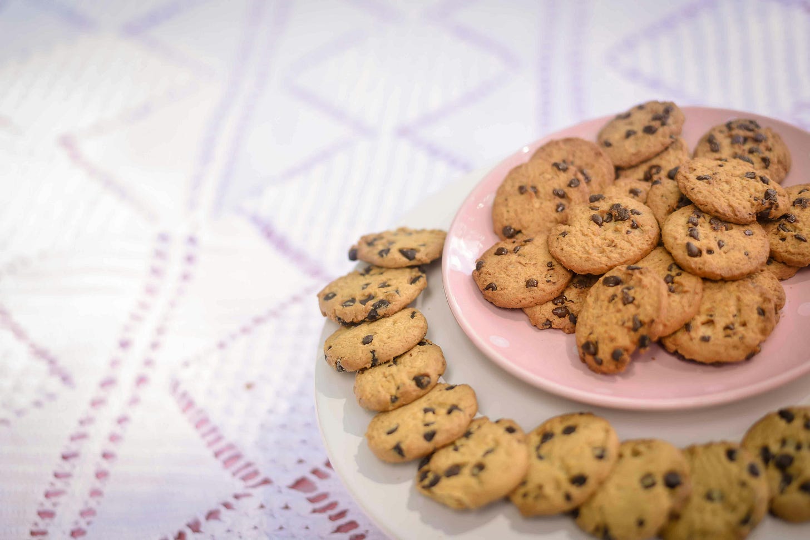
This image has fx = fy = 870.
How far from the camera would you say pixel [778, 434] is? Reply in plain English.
0.403 m.
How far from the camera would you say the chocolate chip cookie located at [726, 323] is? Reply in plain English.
0.431 m.
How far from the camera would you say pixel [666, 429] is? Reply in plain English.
0.421 m.
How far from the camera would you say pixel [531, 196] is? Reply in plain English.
0.514 m.
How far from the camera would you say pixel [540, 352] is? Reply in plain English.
0.455 m.
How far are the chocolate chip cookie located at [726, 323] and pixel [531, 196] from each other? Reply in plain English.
Roughly 0.138 m.
